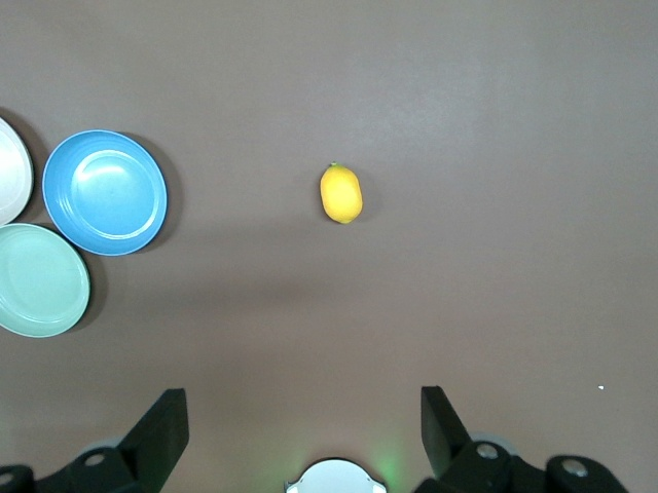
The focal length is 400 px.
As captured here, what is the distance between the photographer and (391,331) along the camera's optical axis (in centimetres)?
68.2

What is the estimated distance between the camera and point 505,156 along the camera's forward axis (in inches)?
24.15

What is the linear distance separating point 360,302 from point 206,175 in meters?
0.327

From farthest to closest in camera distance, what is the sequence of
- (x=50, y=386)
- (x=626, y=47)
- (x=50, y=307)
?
1. (x=50, y=386)
2. (x=50, y=307)
3. (x=626, y=47)

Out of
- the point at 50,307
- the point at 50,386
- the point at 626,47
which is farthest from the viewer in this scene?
the point at 50,386

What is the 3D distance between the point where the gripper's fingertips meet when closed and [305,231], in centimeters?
49.5

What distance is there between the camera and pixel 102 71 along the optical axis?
607mm

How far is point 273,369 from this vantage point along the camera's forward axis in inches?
27.75

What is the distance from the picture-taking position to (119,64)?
23.79 inches

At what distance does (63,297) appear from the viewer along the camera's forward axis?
0.677 meters

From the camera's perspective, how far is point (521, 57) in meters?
0.582

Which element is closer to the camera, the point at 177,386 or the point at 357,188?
the point at 357,188

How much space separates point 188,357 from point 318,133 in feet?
1.478

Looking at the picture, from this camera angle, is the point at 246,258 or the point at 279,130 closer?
the point at 279,130

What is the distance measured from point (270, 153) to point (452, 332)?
424 millimetres

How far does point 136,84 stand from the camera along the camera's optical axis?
0.610 m

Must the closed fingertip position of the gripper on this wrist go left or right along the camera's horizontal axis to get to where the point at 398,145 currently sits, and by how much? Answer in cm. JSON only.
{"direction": "right", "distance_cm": 11.4}

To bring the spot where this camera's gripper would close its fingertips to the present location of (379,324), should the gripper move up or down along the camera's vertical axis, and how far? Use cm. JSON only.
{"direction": "down", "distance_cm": 7.0}

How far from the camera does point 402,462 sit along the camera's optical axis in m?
0.736

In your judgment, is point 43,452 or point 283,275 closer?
point 283,275

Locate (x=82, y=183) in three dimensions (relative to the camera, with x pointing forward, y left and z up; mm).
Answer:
(635, 400, 104)

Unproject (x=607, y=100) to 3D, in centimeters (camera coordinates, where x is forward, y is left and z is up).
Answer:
(59.1, -41.3, 22.2)

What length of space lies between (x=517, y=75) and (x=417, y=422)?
601 mm

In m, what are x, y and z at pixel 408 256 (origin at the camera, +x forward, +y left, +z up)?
(0.653, -0.126, -0.013)

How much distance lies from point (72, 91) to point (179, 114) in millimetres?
171

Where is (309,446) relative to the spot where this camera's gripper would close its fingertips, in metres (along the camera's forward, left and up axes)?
(0.571, 0.029, -0.309)

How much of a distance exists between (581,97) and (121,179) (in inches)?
28.38
